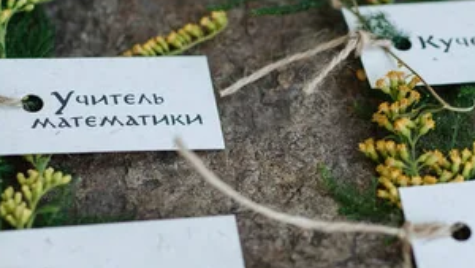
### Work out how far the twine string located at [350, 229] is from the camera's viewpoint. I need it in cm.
42.5

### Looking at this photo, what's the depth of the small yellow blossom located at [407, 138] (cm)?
44.7

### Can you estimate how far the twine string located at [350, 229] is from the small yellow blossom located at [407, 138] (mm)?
37

